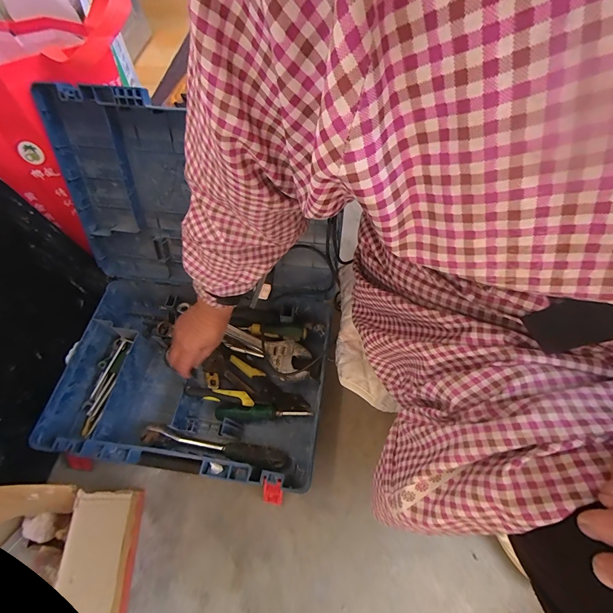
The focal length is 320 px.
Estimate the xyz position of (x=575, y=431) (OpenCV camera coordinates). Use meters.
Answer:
(0.170, 0.079, 0.204)

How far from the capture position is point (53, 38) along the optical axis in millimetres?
538

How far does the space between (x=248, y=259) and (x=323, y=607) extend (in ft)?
1.665

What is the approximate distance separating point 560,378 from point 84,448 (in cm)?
62.9

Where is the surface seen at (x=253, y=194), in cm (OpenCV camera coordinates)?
(-4.0, -8.5, 24.3)

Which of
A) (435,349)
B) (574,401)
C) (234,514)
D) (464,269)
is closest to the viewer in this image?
(464,269)

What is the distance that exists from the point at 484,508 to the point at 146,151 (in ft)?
2.010

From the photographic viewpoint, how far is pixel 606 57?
0.101 meters

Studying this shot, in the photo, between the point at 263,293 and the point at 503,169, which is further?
the point at 263,293

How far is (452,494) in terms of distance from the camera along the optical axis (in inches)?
9.59

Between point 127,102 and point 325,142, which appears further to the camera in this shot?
point 127,102

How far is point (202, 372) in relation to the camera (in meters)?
0.626

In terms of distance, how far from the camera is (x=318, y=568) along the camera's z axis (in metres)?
0.491

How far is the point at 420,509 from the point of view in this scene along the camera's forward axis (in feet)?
0.869

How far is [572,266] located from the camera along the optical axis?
0.473 ft

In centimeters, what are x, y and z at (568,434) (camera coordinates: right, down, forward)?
(16.7, 8.1, 20.5)

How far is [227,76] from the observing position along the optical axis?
0.169 m

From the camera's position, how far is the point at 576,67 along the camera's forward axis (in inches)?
4.07

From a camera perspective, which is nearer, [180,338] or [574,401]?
[574,401]

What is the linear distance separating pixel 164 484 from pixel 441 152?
2.091ft

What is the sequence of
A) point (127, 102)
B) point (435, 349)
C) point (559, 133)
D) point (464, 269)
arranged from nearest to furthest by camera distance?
point (559, 133) → point (464, 269) → point (435, 349) → point (127, 102)

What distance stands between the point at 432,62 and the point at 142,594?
0.695m

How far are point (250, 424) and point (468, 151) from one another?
22.44 inches
